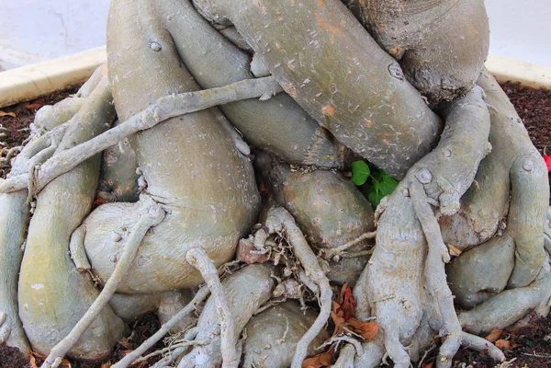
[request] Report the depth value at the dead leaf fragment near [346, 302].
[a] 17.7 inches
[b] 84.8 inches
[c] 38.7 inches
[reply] [c] 38.7 inches
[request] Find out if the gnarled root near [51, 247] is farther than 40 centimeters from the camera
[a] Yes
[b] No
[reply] [a] Yes
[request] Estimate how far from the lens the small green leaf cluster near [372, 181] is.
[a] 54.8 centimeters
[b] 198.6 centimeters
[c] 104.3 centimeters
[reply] [c] 104.3 centimeters
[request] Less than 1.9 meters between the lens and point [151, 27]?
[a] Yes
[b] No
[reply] [a] Yes
